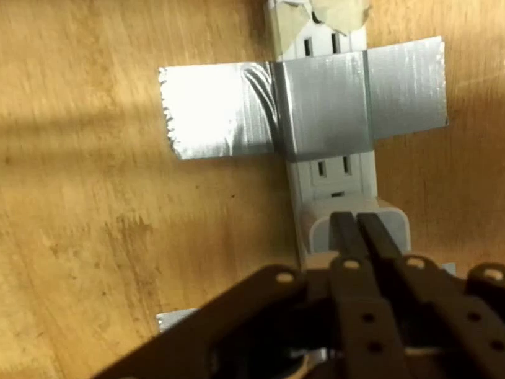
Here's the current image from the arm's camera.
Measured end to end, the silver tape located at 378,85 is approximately 15.3 centimeters.
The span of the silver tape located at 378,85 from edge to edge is 4.8 centimeters.
